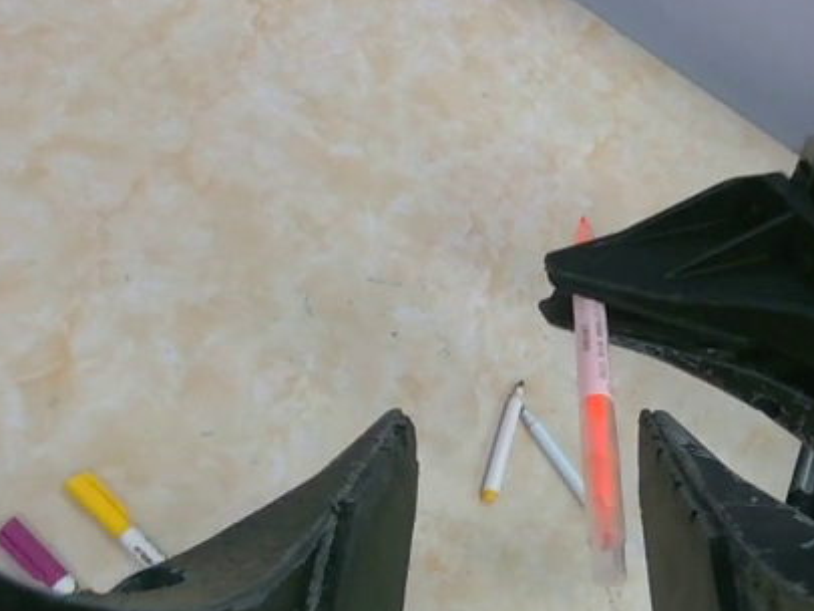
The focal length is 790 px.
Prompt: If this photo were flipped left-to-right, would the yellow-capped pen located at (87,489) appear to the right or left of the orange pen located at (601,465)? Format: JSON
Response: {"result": "right"}

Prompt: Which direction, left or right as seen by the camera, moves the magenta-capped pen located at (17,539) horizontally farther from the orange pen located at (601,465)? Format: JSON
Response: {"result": "left"}

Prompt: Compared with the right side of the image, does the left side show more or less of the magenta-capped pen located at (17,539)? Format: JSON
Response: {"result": "more"}

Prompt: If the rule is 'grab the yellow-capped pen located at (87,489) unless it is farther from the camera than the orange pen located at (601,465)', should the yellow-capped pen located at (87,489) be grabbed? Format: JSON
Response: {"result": "no"}

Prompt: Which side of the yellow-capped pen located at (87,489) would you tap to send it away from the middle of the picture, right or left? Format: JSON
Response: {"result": "right"}

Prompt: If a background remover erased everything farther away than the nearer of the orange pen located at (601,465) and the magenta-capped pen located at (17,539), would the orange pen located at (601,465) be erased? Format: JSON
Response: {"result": "no"}

